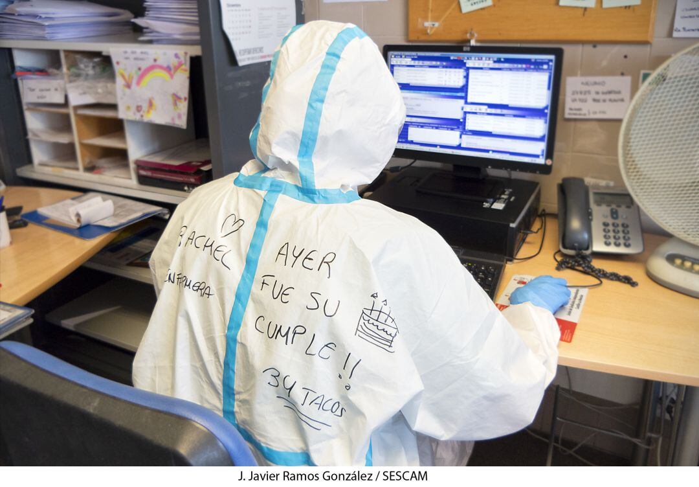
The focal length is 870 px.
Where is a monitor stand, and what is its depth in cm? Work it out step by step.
Pixel: (462, 184)
Edges: (419, 182), (501, 188)
Span in pixels = sqrt((501 - 419)^2 + (188 - 182)^2) = 82 px
True span ≈ 19.4 cm
Depth = focal length * true span / span in pixels = 870 * 19.4 / 82 = 205.8 cm
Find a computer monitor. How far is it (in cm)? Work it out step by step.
Pixel: (479, 105)
Edges: (400, 90), (556, 116)
Span in pixels = sqrt((556 - 400)^2 + (116 - 90)^2) = 158 px
True span ≈ 35.1 cm
Depth = focal length * true span / span in pixels = 870 * 35.1 / 158 = 193.3 cm
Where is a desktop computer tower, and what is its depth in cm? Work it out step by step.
Pixel: (468, 214)
Edges: (368, 197), (531, 225)
Span in pixels = sqrt((531 - 368)^2 + (225 - 197)^2) = 165 px
True span ≈ 36.1 cm
Depth = focal length * true span / span in pixels = 870 * 36.1 / 165 = 190.3 cm
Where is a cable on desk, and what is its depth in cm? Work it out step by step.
Pixel: (589, 269)
Edges: (553, 258), (637, 285)
Span in pixels = sqrt((637 - 553)^2 + (285 - 258)^2) = 88 px
True span ≈ 18.7 cm
Depth = focal length * true span / span in pixels = 870 * 18.7 / 88 = 184.9 cm
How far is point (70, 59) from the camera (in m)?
2.217
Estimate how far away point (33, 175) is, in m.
2.389
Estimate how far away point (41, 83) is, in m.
2.266
